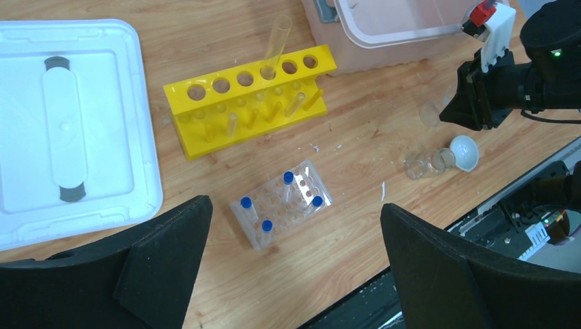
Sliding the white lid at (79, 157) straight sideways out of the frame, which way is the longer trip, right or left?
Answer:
right
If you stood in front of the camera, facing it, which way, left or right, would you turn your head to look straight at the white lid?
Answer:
right
